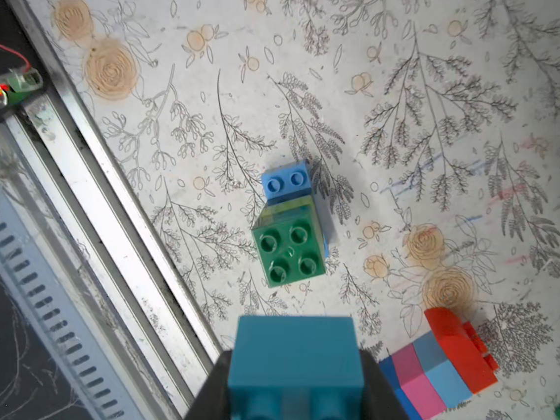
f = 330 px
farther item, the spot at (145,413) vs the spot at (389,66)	The spot at (145,413)
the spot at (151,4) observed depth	222 millimetres
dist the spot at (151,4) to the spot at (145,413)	305 millimetres
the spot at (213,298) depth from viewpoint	275 millimetres
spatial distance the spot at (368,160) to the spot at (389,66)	61 millimetres
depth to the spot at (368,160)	233 millimetres
